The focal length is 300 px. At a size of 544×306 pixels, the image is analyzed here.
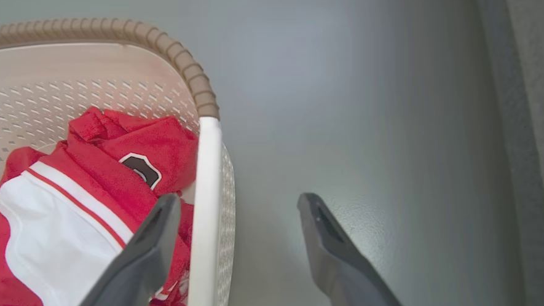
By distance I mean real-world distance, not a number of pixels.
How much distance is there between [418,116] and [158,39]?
21.9 centimetres

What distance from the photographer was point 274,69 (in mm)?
301

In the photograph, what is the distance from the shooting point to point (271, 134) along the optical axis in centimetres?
28.2

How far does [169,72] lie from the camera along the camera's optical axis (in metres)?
0.176

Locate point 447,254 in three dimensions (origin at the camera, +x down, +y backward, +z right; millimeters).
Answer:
(78, -242, 134)

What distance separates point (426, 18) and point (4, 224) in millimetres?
407

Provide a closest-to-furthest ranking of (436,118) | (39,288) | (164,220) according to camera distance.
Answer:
(164,220), (39,288), (436,118)

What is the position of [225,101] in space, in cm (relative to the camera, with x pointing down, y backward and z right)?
(-5.0, -29.4, -4.5)

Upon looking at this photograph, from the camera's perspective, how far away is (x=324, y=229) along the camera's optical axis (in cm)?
9.1

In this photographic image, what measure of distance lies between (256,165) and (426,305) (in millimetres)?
171

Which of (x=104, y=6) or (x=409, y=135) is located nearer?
(x=409, y=135)

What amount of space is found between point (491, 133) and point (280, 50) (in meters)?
0.190

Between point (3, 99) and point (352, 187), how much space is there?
0.302 meters

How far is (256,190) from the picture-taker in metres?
0.265

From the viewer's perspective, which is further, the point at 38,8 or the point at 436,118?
the point at 38,8

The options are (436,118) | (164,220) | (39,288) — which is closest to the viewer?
(164,220)

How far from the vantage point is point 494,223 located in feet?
0.796

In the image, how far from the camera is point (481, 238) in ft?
0.793

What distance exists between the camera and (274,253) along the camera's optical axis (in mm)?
250

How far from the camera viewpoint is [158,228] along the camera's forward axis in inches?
3.26

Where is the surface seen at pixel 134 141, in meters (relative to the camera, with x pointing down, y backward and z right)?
(-0.009, -0.223, -0.107)

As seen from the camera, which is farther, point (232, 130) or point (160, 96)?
point (232, 130)

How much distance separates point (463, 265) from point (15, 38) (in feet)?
1.125
